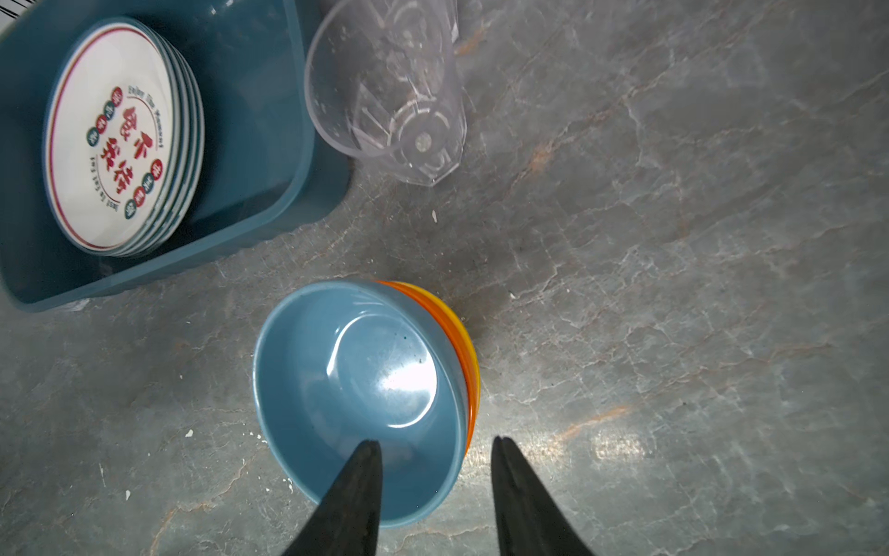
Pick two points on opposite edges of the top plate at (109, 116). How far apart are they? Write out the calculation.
Actual span ≈ 19.4 cm
Edges: (80, 245), (137, 28)
Span in pixels = sqrt((137 - 80)^2 + (245 - 28)^2) = 224 px
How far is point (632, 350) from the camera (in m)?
0.20
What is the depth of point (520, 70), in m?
0.23
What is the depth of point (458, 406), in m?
0.13
